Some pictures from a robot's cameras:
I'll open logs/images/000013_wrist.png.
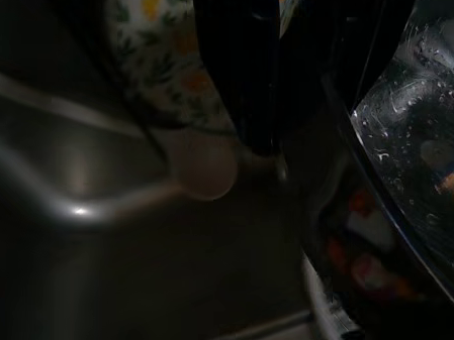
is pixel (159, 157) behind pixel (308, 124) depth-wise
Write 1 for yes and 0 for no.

1

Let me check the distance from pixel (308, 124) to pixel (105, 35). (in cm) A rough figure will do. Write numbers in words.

twenty-seven centimetres

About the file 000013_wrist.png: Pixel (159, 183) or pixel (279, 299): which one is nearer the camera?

pixel (279, 299)

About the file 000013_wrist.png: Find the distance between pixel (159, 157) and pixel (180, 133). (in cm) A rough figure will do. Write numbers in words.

five centimetres

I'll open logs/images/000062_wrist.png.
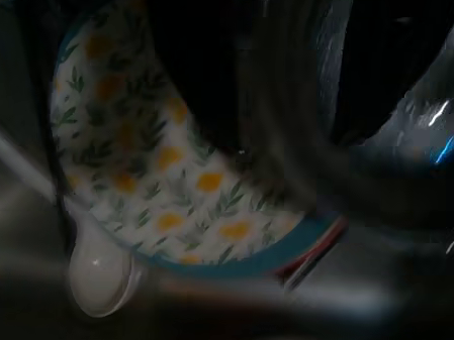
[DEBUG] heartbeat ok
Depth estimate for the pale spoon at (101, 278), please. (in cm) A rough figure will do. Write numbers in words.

thirty-three centimetres

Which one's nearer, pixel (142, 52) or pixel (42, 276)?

pixel (142, 52)

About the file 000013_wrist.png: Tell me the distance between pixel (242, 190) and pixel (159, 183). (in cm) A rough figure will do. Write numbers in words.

nine centimetres

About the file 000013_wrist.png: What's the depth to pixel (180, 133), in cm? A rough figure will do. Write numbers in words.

thirty-seven centimetres

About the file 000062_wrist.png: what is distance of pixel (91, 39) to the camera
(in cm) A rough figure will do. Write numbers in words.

twenty-five centimetres

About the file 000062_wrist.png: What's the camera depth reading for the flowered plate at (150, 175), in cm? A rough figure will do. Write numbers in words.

twenty-seven centimetres

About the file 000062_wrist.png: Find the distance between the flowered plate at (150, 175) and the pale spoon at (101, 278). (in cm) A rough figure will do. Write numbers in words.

eleven centimetres

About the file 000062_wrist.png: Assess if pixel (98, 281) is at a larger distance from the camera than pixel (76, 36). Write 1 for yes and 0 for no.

1

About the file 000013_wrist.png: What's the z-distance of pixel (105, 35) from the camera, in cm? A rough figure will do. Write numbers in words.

thirty centimetres

